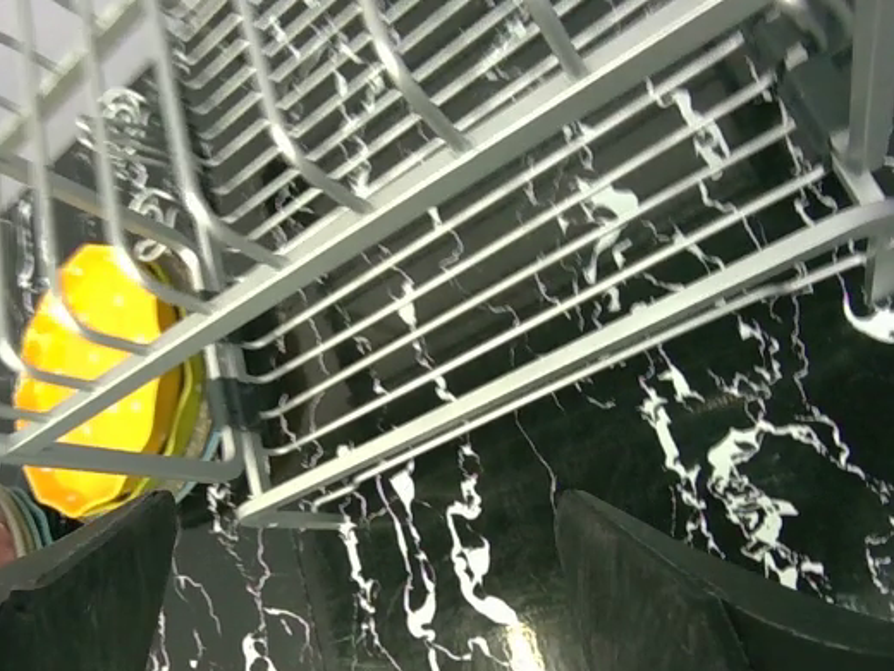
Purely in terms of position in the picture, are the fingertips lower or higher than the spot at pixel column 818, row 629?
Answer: Higher.
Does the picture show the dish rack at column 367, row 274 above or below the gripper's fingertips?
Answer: Above.
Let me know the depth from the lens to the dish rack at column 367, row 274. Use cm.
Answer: Roughly 43.0 centimeters.
